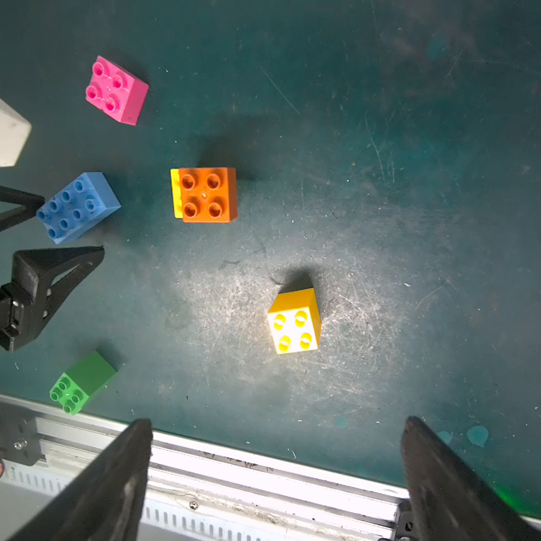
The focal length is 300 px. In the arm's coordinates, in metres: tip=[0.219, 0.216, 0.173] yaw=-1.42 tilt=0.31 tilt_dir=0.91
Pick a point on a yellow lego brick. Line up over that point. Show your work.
Yellow lego brick: at (293, 314)
Spot straight below the gripper: (313, 282)
Gap right in the picture ≈ -0.010 m
Gap up in the picture ≈ -0.012 m
Picture right, in the arm's axes = (cos(yaw), sin(yaw)) = (cos(-1.42), sin(-1.42)) = (0.150, -0.989)
Picture up, in the arm's axes = (-sin(yaw), cos(yaw)) = (0.989, 0.150)
Move = gap right × picture right + gap up × picture up = -0.010 × (0.150, -0.989) + (-0.012) × (0.989, 0.150) = (-0.013, 0.008) m
New position = tip + move = (0.219, 0.216) + (-0.013, 0.008) = (0.206, 0.224) m
Length of the move = √((-0.013)² + 0.008²) = 0.015 m
Lined up before moving (within 0.02 m)? 0.015 < 0.02, so yes
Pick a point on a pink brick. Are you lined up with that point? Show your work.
Pink brick: at (115, 89)
Spot straight below the gripper: (313, 282)
Gap right in the picture ≈ -0.148 m
Gap up in the picture ≈ 0.136 m
Picture right, in the arm's axes = (cos(yaw), sin(yaw)) = (cos(-1.42), sin(-1.42)) = (0.150, -0.989)
Picture up, in the arm's axes = (-sin(yaw), cos(yaw)) = (0.989, 0.150)
Move = gap right × picture right + gap up × picture up = -0.148 × (0.150, -0.989) + 0.136 × (0.989, 0.150) = (0.112, 0.167) m
New position = tip + move = (0.219, 0.216) + (0.112, 0.167) = (0.331, 0.383) m
Length of the move = √(0.112² + 0.167²) = 0.201 m
Lined up (within 0.02 m)? 0.201 ≥ 0.02, so no
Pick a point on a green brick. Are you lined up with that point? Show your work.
Green brick: at (82, 380)
Spot straight below the gripper: (313, 282)
Gap right in the picture ≈ -0.212 m
Gap up in the picture ≈ -0.097 m
Picture right, in the arm's axes = (cos(yaw), sin(yaw)) = (cos(-1.42), sin(-1.42)) = (0.150, -0.989)
Picture up, in the arm's axes = (-sin(yaw), cos(yaw)) = (0.989, 0.150)
Move = gap right × picture right + gap up × picture up = -0.212 × (0.150, -0.989) + (-0.097) × (0.989, 0.150) = (-0.128, 0.195) m
New position = tip + move = (0.219, 0.216) + (-0.128, 0.195) = (0.091, 0.411) m
Length of the move = √((-0.128)² + 0.195²) = 0.233 m
Lined up (within 0.02 m)? 0.233 ≥ 0.02, so no
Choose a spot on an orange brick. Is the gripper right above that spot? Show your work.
Orange brick: at (208, 185)
Spot straight below the gripper: (313, 282)
Gap right in the picture ≈ -0.061 m
Gap up in the picture ≈ 0.072 m
Picture right, in the arm's axes = (cos(yaw), sin(yaw)) = (cos(-1.42), sin(-1.42)) = (0.150, -0.989)
Picture up, in the arm's axes = (-sin(yaw), cos(yaw)) = (0.989, 0.150)
Move = gap right × picture right + gap up × picture up = -0.061 × (0.150, -0.989) + 0.072 × (0.989, 0.150) = (0.062, 0.071) m
New position = tip + move = (0.219, 0.216) + (0.062, 0.071) = (0.281, 0.287) m
Length of the move = √(0.062² + 0.071²) = 0.094 m
Lined up (within 0.02 m)? 0.094 ≥ 0.02, so no
